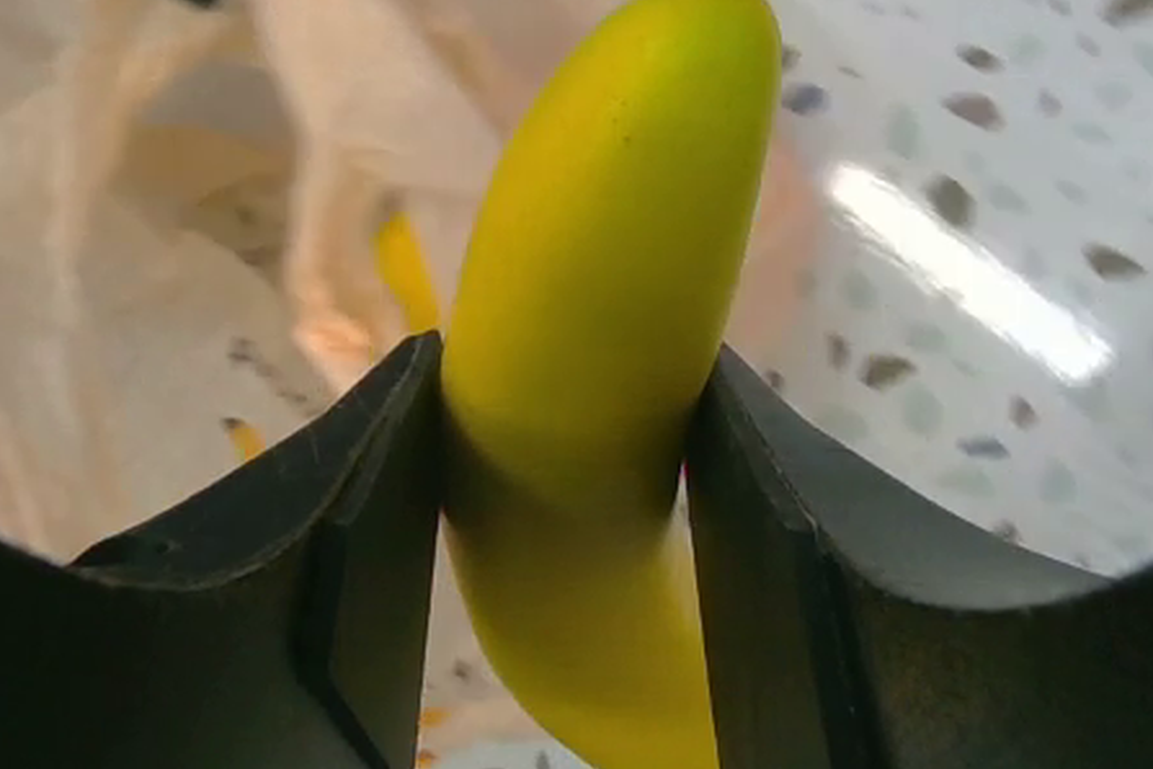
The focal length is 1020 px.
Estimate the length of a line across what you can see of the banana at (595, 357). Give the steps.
Real size ~ 3.3 cm
Edge pixels: (445, 345), (710, 367)
Size in pixels = sqrt((710 - 445)**2 + (367 - 345)**2) = 266 px
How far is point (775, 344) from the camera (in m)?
0.415
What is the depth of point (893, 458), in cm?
39.8
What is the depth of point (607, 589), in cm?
13.7
